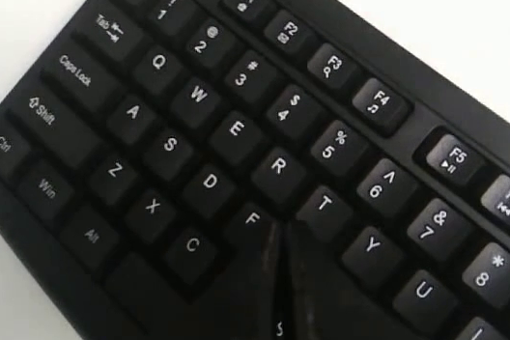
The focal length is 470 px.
Query: from the fingertips, is the black keyboard located at <200, 94> under 5 centimetres away
Write 1 for yes and 0 for no.
Result: 0
